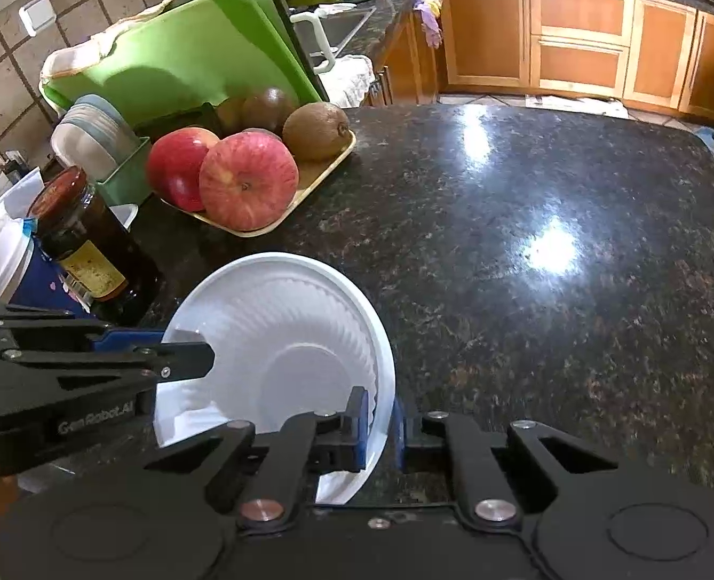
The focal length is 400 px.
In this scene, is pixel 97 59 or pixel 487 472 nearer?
pixel 487 472

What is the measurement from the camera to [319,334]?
19.1cm

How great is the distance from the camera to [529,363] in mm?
215

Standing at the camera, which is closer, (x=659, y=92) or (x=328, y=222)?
(x=328, y=222)

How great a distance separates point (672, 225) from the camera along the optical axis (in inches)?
9.47

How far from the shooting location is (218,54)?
1.235 ft

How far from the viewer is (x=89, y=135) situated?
13.39 inches

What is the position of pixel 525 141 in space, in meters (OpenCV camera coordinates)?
(0.155, -0.140, 0.329)

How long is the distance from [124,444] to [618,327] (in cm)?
34.8

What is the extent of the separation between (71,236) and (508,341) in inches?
12.16

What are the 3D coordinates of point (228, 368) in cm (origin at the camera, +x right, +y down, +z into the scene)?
(-6.6, 4.0, 19.4)

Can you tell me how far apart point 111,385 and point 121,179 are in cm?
36.0

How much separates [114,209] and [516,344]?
1.382 ft

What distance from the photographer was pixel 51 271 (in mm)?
227

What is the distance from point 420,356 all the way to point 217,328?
11.8cm

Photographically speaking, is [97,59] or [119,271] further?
[97,59]

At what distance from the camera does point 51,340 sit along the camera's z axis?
0.139m

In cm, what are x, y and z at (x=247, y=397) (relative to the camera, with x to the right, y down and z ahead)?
(-5.7, 5.5, 19.6)

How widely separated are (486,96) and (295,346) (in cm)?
245.7

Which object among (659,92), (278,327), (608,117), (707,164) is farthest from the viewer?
(659,92)

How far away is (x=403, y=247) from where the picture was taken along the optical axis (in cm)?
28.7

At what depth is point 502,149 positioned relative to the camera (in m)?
0.327

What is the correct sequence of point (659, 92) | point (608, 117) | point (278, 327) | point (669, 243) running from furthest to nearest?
1. point (659, 92)
2. point (608, 117)
3. point (669, 243)
4. point (278, 327)
